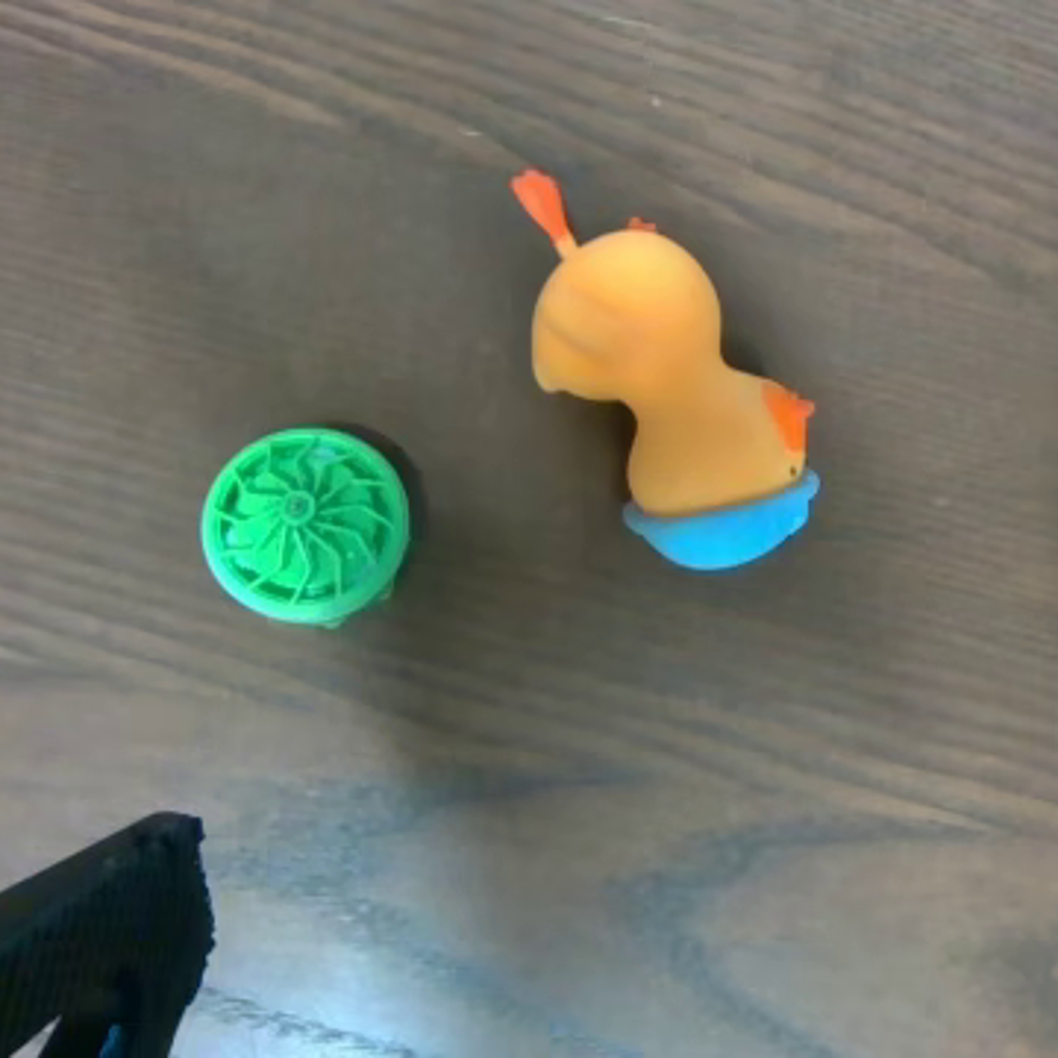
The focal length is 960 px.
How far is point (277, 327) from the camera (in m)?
0.284
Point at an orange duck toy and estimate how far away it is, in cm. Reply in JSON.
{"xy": [627, 318], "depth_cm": 25.1}
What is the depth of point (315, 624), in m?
0.265
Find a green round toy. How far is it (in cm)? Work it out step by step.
Position in the image: (307, 501)
Opposite edges: (201, 527), (407, 527)
Span in pixels = 407 - 201 = 206 px
Actual span ~ 5.1 cm
Distance = focal length * actual span / span in pixels = 960 * 5.1 / 206 = 23.8 cm
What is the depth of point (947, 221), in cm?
33.3
